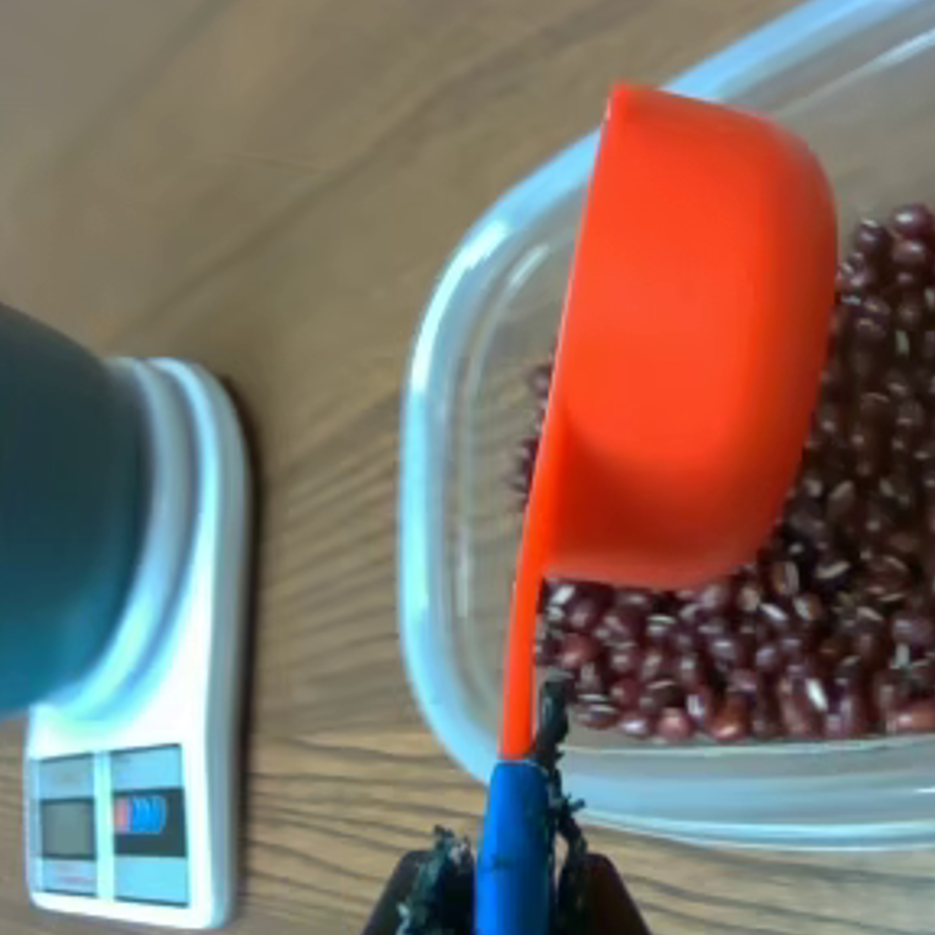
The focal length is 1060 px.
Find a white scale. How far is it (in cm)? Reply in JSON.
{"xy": [134, 735], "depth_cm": 39.0}
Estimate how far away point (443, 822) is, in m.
0.294
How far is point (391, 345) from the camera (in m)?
0.358
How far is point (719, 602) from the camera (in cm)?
18.8
